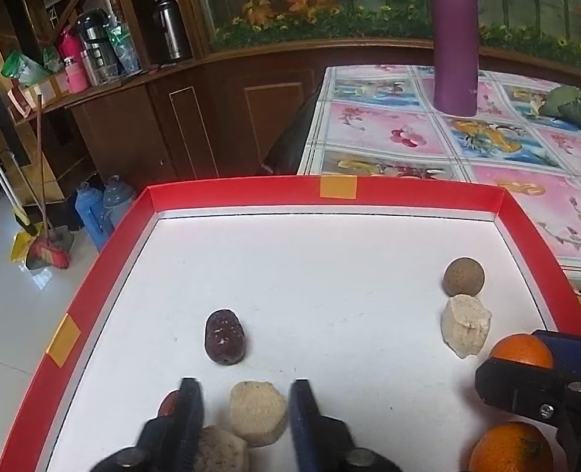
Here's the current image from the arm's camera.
The picture puts point [19, 336] at a depth of 123.2 cm.
The distance between the lens and point [364, 354] is 15.8 cm.
Point [3, 377] sits 105.4 cm from the camera.
